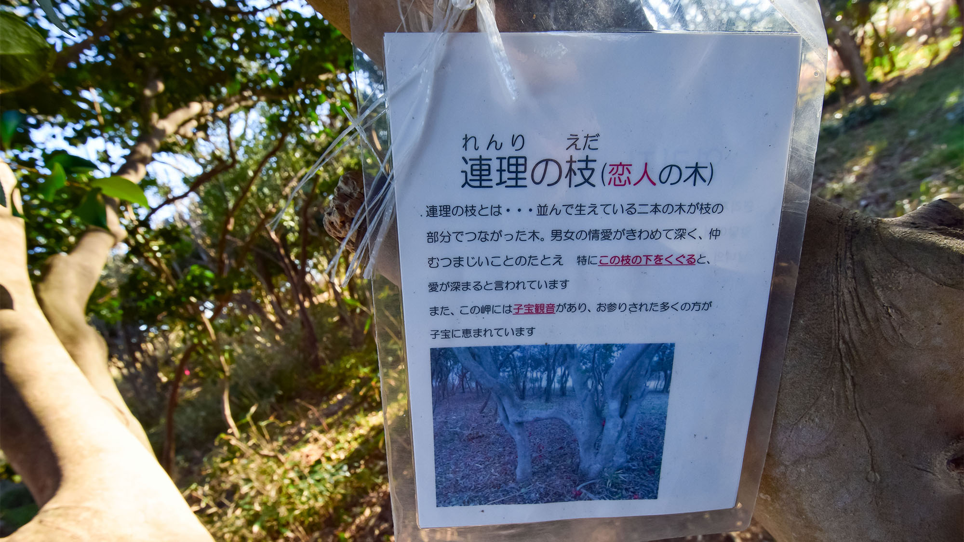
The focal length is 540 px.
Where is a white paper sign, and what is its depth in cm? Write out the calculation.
Location: (586, 268)
Opposite edges: (547, 519), (621, 37)
Size in pixels = sqrt((621 - 547)^2 + (519 - 37)^2) = 488 px
True size: about 27.7 cm
Depth = focal length * true size / size in pixels = 540 * 27.7 / 488 = 30.7 cm
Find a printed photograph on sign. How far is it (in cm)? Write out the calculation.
Location: (548, 421)
Opposite edges: (435, 431), (664, 412)
Size in pixels = sqrt((664 - 435)^2 + (431 - 412)^2) = 230 px
True size: about 14.3 cm
Depth = focal length * true size / size in pixels = 540 * 14.3 / 230 = 33.6 cm
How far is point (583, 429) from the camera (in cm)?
33.8
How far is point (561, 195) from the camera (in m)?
0.296
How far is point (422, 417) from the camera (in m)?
0.331
